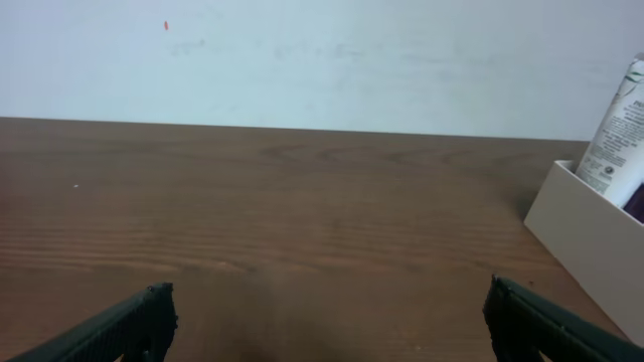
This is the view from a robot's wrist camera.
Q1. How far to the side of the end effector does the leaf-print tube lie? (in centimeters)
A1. right 27.7 centimeters

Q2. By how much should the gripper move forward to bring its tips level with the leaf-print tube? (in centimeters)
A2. about 21.7 centimeters

